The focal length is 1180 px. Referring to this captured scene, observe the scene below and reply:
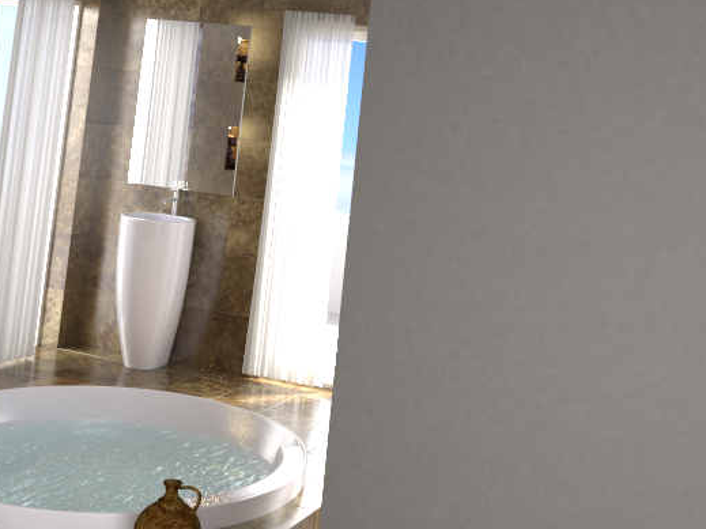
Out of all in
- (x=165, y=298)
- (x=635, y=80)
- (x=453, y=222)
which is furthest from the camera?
(x=165, y=298)

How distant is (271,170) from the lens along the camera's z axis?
7.39 m

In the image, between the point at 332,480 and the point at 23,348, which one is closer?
the point at 332,480

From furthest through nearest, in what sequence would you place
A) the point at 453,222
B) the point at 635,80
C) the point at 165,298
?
the point at 165,298, the point at 453,222, the point at 635,80

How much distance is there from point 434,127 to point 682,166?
62cm

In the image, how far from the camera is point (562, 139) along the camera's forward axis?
2.89 meters

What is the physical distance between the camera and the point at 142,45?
303 inches

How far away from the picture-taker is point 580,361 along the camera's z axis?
293 centimetres

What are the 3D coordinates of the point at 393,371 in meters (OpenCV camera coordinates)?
(0.10, 0.26, 3.12)

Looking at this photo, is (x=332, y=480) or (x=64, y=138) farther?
(x=64, y=138)

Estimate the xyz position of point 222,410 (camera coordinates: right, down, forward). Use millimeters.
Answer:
(-634, 679, 6114)

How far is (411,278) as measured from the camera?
3076 millimetres

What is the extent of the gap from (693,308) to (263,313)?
484 centimetres

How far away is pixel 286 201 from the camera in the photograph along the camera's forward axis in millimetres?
7354

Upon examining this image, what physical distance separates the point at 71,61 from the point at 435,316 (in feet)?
17.1

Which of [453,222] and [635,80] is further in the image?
[453,222]

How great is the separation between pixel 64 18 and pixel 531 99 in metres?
4.94

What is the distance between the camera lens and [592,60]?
2.85 m

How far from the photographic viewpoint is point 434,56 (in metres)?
3.00

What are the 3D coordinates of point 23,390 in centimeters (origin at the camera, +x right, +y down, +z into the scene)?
(-159, 58, 605)

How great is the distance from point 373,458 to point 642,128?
1.07 meters

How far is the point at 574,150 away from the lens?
9.47ft

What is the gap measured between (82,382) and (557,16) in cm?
438
